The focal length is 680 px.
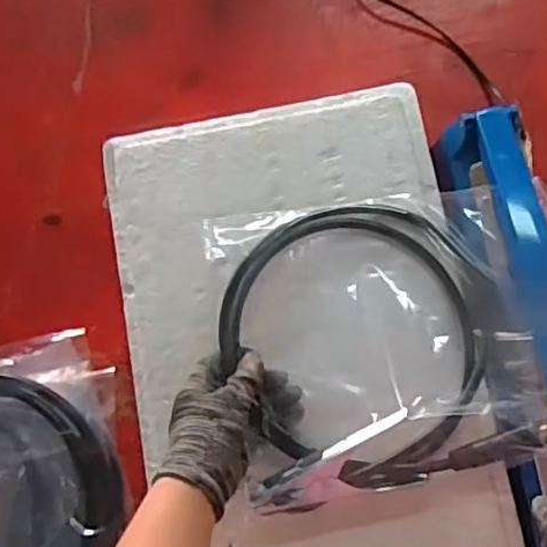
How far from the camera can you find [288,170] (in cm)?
59.3

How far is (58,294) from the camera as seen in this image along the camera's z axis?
0.669 metres

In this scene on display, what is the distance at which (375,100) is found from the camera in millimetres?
597

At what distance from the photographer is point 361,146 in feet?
1.940

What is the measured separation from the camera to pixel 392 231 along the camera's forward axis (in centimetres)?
56.9

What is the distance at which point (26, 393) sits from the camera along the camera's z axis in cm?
56.8

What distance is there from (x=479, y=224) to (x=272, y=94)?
10.30 inches

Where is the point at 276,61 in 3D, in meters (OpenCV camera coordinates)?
(0.008, -0.212, 0.697)

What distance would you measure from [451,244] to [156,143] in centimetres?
26.9

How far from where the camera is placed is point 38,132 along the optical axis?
2.296 feet

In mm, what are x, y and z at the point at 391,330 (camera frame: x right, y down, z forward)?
(94, 45, 522)

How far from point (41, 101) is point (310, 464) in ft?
1.471

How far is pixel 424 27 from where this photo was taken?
2.225 ft

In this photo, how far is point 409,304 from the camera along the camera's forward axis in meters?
0.537

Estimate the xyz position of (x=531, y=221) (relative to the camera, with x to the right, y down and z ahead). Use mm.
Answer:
(195, -39, 489)

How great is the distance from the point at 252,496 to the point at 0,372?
229mm
